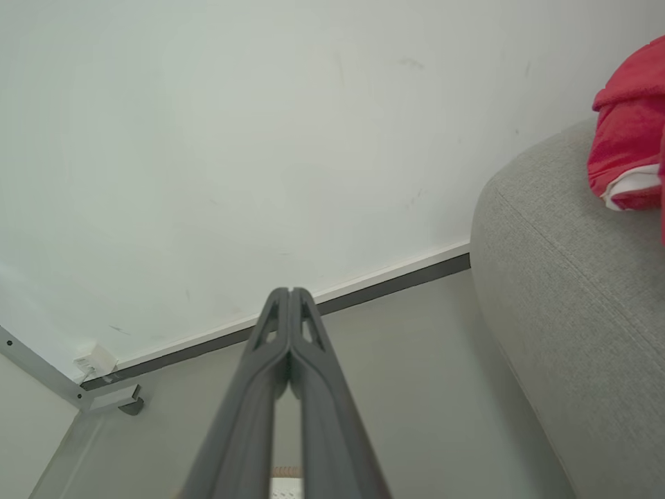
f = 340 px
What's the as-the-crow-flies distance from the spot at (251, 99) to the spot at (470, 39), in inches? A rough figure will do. 14
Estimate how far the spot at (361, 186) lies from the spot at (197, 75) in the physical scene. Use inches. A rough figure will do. 13
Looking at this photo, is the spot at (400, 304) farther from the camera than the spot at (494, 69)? Yes
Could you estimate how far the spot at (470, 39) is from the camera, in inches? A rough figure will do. 21
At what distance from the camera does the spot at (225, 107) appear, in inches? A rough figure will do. 23
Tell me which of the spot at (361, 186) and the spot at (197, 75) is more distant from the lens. spot at (361, 186)
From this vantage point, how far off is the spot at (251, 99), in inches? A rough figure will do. 23
